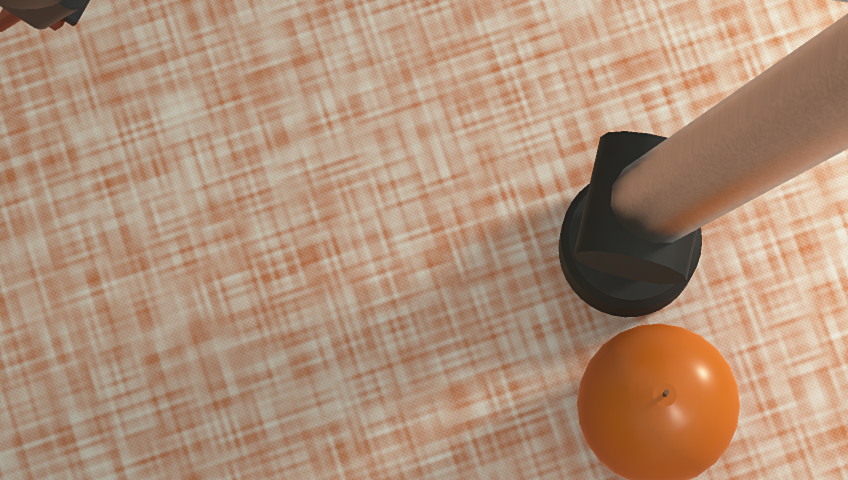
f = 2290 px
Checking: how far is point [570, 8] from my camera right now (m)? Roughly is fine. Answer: 1.3 meters.
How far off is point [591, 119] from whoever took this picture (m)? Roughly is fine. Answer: 1.3 meters.
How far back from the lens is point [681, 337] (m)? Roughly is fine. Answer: 1.2 meters.
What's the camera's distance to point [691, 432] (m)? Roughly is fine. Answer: 1.1 meters.
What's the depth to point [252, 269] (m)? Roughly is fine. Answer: 1.2 meters.
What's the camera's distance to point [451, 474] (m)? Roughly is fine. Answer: 1.2 meters.
